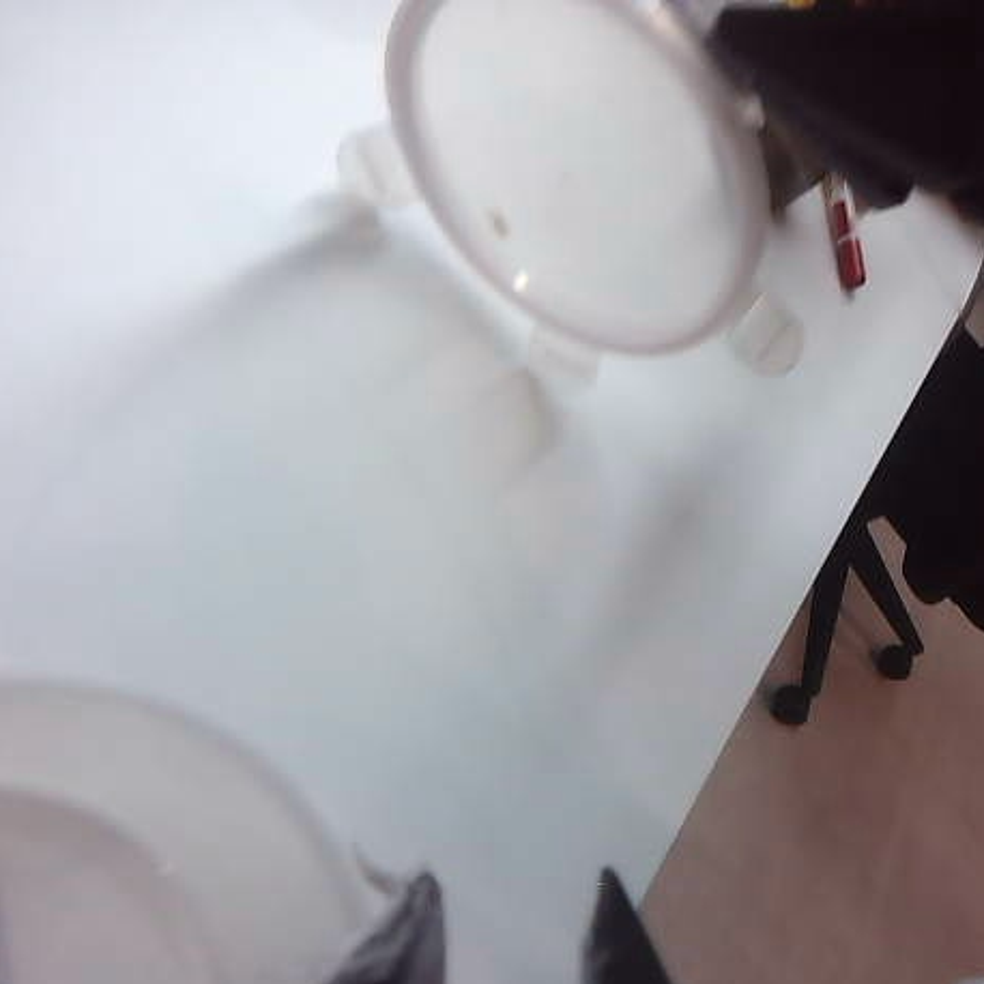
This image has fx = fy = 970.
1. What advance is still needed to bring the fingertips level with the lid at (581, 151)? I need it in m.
about 0.276m
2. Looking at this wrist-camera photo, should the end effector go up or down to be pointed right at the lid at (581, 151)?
up
